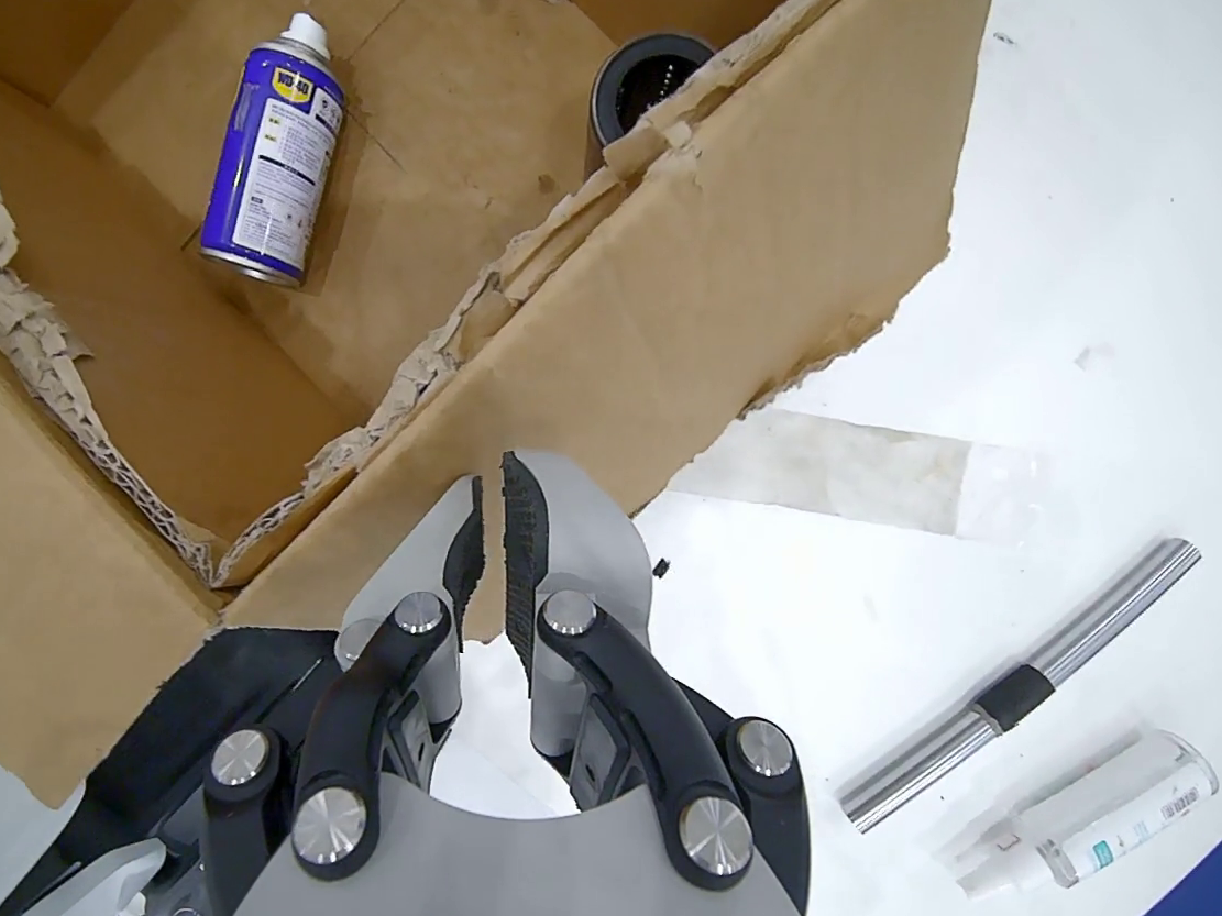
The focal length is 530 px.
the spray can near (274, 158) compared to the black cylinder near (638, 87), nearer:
black cylinder
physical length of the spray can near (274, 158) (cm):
12
